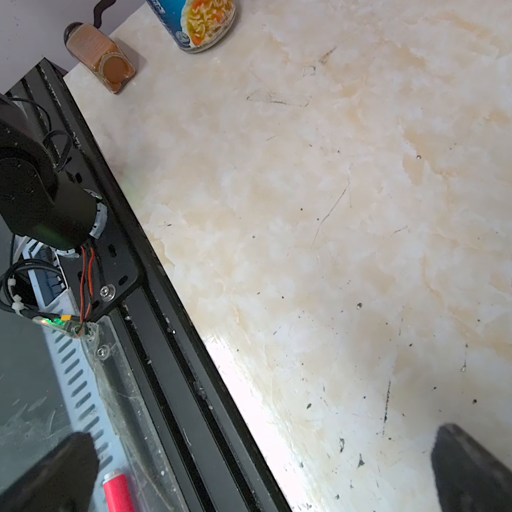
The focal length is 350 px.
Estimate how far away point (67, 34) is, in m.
0.448
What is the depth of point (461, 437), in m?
0.085
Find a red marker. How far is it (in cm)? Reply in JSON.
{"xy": [116, 484], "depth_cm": 26.0}
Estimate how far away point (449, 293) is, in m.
0.245
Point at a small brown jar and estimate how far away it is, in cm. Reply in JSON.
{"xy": [92, 46], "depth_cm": 41.5}
